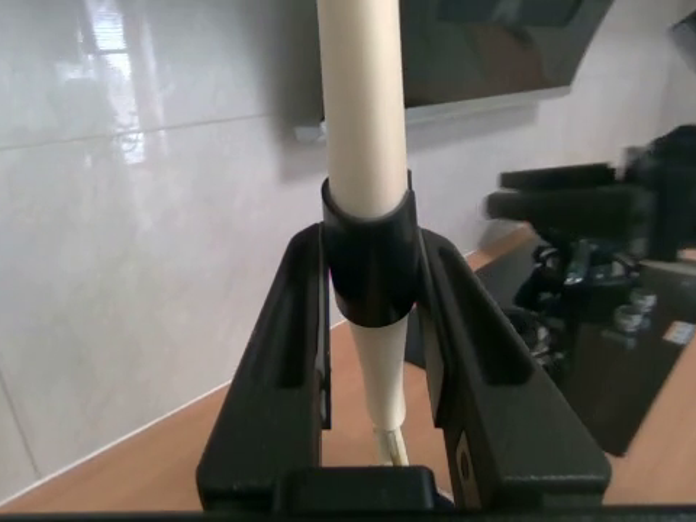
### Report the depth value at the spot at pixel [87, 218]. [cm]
It's roughly 52.2 cm from the lens.

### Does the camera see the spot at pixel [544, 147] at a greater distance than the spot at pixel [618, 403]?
yes

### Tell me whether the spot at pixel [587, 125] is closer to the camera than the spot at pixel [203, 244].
no

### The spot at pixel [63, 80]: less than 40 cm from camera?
no

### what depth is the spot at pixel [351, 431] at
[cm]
That's 59.0 cm.

